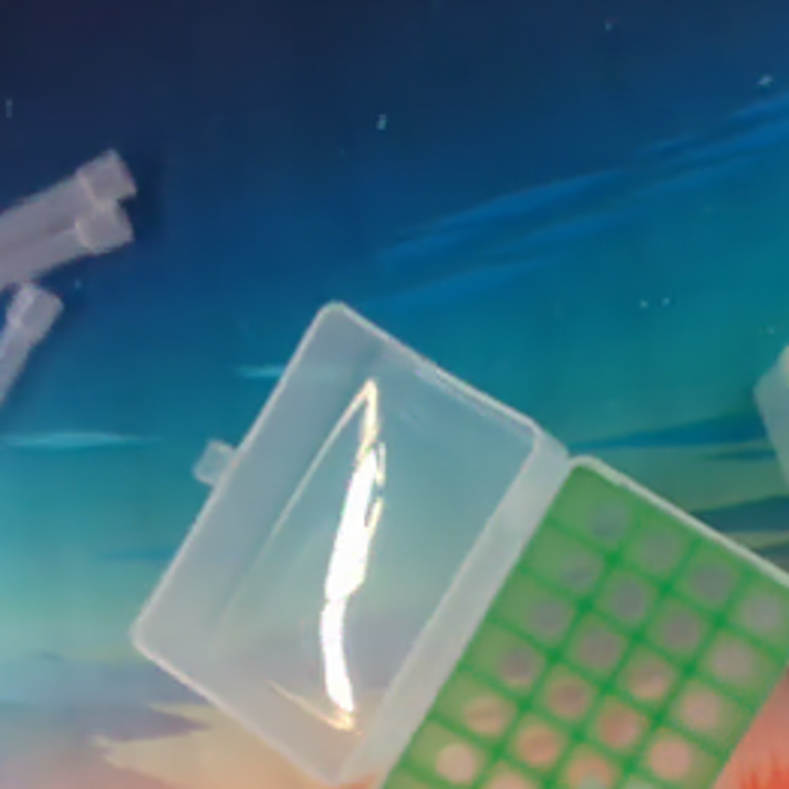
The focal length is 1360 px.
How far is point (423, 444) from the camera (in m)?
0.527
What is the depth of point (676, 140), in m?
0.521
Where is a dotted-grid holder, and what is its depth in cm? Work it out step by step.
Location: (645, 627)
Endpoints: (476, 634), (715, 779)
Span in the image = sqrt((715 - 476)^2 + (779 - 634)^2) = 280 px
True span ≈ 8.2 cm
Depth = focal length * true span / span in the image = 1360 * 8.2 / 280 = 39.8 cm
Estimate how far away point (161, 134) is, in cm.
52.2
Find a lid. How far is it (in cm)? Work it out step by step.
Location: (389, 477)
Endpoints: (232, 713), (445, 374)
Span in the image = sqrt((445 - 232)^2 + (713 - 374)^2) = 400 px
True span ≈ 15.7 cm
Depth = focal length * true span / span in the image = 1360 * 15.7 / 400 = 53.4 cm
